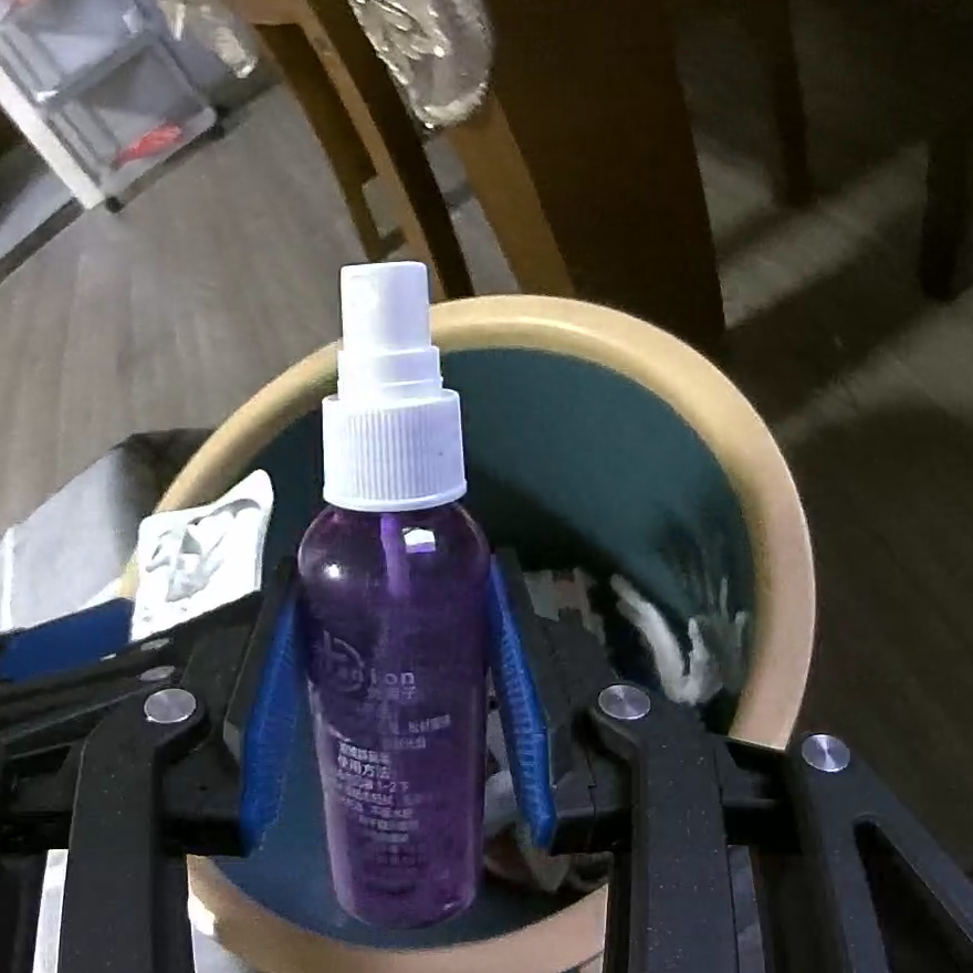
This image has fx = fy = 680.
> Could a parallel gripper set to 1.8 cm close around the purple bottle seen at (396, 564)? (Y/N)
N.
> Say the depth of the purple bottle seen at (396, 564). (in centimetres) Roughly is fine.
Approximately 11 cm.
